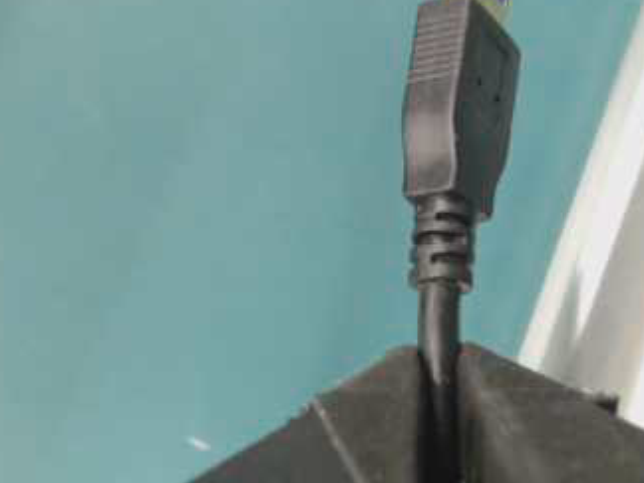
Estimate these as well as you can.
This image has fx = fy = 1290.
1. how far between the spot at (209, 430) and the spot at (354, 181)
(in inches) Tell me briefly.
Approximately 2.1 inches.
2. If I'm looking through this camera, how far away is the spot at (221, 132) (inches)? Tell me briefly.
Roughly 9.6 inches.
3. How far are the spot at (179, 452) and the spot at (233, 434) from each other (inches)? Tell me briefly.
About 0.4 inches.
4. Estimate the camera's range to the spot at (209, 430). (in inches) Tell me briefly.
Looks like 9.0 inches.
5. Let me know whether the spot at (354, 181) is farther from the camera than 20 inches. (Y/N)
N
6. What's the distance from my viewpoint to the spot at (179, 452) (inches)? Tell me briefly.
Around 8.9 inches.
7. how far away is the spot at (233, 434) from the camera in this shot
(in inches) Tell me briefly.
Looks like 9.0 inches.
